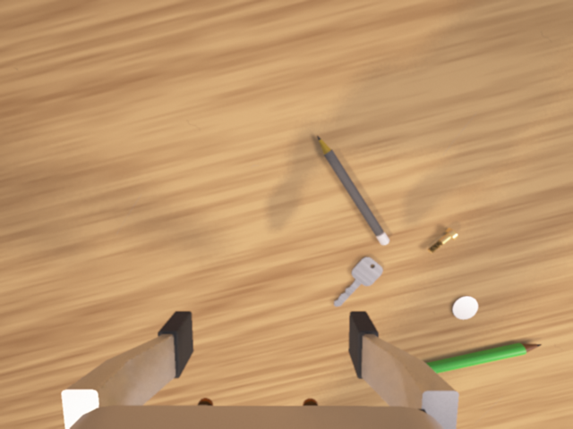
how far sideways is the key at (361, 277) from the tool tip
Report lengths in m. Right by 0.069 m.
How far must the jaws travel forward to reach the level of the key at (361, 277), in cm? Roughly 7.5 cm.
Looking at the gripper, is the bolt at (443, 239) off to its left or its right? Right.
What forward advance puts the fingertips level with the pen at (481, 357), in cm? Roughly 8.1 cm.
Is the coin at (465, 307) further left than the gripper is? Nope.
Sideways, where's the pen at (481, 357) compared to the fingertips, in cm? Right by 17.6 cm.
